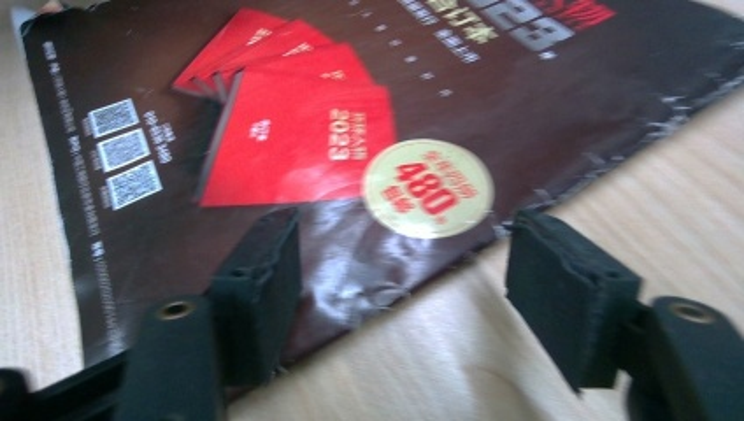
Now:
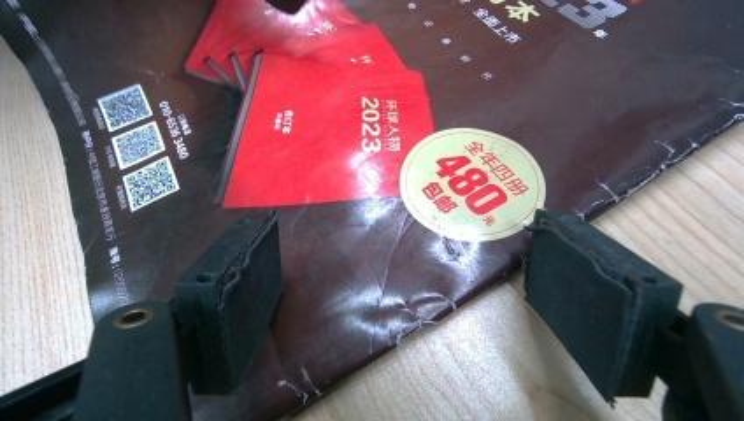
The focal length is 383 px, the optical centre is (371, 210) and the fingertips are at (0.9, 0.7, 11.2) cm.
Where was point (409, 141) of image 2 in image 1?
[374, 150]
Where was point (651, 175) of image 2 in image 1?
[584, 183]
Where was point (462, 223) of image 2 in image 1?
[417, 222]
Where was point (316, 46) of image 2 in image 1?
[293, 64]
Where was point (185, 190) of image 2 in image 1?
[166, 190]
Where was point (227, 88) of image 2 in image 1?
[208, 101]
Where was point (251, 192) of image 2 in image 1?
[228, 192]
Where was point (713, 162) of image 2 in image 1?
[636, 172]
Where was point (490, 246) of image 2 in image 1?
[440, 242]
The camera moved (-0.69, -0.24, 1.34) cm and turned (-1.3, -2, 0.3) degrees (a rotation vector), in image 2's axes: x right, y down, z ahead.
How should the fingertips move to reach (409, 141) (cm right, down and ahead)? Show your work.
Match in image 1: (374, 150)
Lens distortion: small
Without the rotation = (374, 150) rotated by (1.3, 2, -0.3) degrees = (387, 141)
Parallax in x = 387 − 409 = -22 px
Pixels from centre = 387 − 371 = 16 px
Depth = (focal length × move right − pixels from centre × move ahead) / parallax = (383 × (-0.69) − 16 × 1.34) / (-22) = (-264.27 − 21.44) / (-22) = -285.71 / (-22) = 13.0 cm
Right of the camera = (x − centre x) × depth / focal length = (409 − 371) × 13.0 / 383 = 1.3 cm
Down from the camera = (y − centre y) × depth / focal length = (141 − 210) × 13.0 / 383 = -2.3 cm
Offset = (right, down, depth) − fingertips = (1.3, -2.3, 13.0) − (0.9, 0.7, 11.2) = (0.4, -3.0, 1.8) cm
Between the fingers? no
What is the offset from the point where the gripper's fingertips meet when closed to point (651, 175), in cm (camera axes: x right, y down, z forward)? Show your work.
Match in image 1: (584, 183)
Lens distortion: small
Without the rotation = (584, 183) rotated by (1.3, 2, -0.3) degrees = (602, 172)
Parallax in x = 602 − 651 = -49 px
Pixels from centre = 602 − 371 = 231 px
Depth = (focal length × move right − pixels from centre × move ahead) / parallax = (383 × (-0.69) − 231 × 1.34) / (-49) = (-264.27 − 309.54) / (-49) = -573.81 / (-49) = 11.7 cm
Right of the camera = (x − centre x) × depth / focal length = (651 − 371) × 11.7 / 383 = 8.6 cm
Down from the camera = (y − centre y) × depth / focal length = (175 − 210) × 11.7 / 383 = -1.1 cm
Offset = (right, down, depth) − fingertips = (8.6, -1.1, 11.7) − (0.9, 0.7, 11.2) = (7.7, -1.8, 0.5) cm
Between the fingers? no
